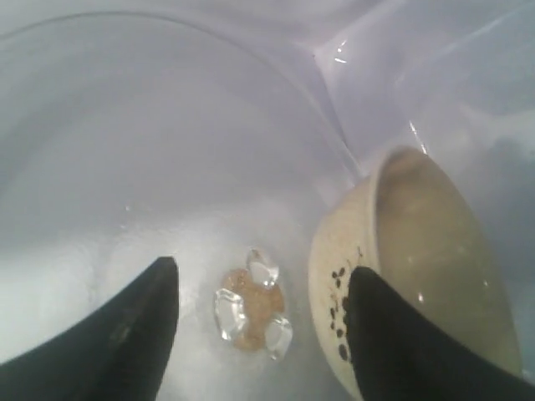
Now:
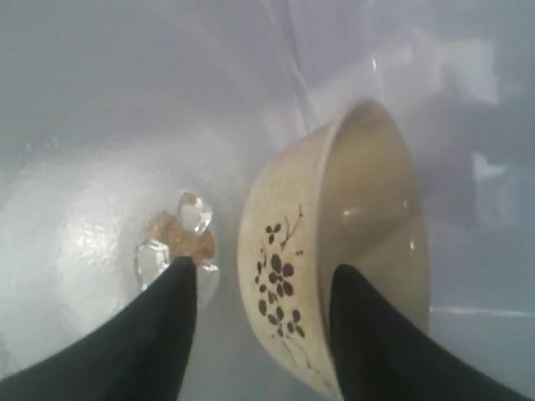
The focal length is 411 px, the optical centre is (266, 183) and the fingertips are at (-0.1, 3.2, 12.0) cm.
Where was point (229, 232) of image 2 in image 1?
[297, 287]
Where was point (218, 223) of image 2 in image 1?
[285, 278]
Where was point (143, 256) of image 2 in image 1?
[220, 305]
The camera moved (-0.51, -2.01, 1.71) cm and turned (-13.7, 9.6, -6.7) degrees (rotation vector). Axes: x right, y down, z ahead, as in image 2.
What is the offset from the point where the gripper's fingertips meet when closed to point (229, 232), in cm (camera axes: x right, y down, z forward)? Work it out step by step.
Match in image 1: (297, 287)
Lens distortion: small
With the camera's turn undone = (297, 287) rotated by (13.7, -9.6, 6.7) degrees = (222, 186)
Parallax in y = 186 - 232 = -46 px
Pixels from centre = 186 - 183 = 3 px
Depth = (focal length × move down - pixels from centre × move ahead) / parallax = (411 × (-2.01) - 3 × 1.71) / (-46) = (-826.11 - 5.13) / (-46) = -831.24 / (-46) = 18.1 cm
Right of the camera = (x - centre x) × depth / focal length = (229 - 266) × 18.1 / 411 = -1.6 cm
Down from the camera = (y - centre y) × depth / focal length = (232 - 183) × 18.1 / 411 = 2.2 cm
From the fingertips = (right, down, depth) - fingertips = (-1.6, 2.2, 18.1) - (-0.1, 3.2, 12.0) = (-1.5, -1.0, 6.1) cm
Would closing now pinch that exact spot? no
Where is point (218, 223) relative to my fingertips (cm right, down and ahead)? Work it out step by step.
Match in image 1: (285, 278)
Lens distortion: small
With the camera's turn undone = (285, 278) rotated by (13.7, -9.6, 6.7) degrees = (211, 176)
Parallax in y = 176 - 223 = -47 px
Pixels from centre = 176 - 183 = -7 px
Depth = (focal length × move down - pixels from centre × move ahead) / parallax = (411 × (-2.01) - (-7) × 1.71) / (-47) = (-826.11 - (-11.97)) / (-47) = -814.14 / (-47) = 17.3 cm
Right of the camera = (x - centre x) × depth / focal length = (218 - 266) × 17.3 / 411 = -2.0 cm
Down from the camera = (y - centre y) × depth / focal length = (223 - 183) × 17.3 / 411 = 1.7 cm
From the fingertips = (right, down, depth) - fingertips = (-2.0, 1.7, 17.3) - (-0.1, 3.2, 12.0) = (-1.9, -1.5, 5.3) cm
Would closing now pinch that exact spot? no
